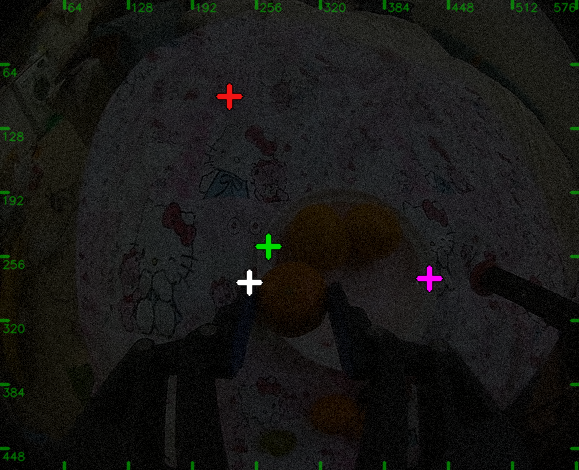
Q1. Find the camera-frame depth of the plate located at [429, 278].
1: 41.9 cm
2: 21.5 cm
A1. 2: 21.5 cm

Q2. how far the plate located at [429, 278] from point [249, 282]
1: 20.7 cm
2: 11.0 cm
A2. 1: 20.7 cm

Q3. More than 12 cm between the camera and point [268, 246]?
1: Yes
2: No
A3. 1: Yes

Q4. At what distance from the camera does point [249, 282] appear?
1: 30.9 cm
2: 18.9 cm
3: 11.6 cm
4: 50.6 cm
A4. 3: 11.6 cm

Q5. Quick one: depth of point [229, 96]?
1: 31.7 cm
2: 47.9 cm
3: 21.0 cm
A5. 1: 31.7 cm

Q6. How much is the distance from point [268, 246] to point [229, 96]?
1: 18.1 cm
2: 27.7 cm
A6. 2: 27.7 cm

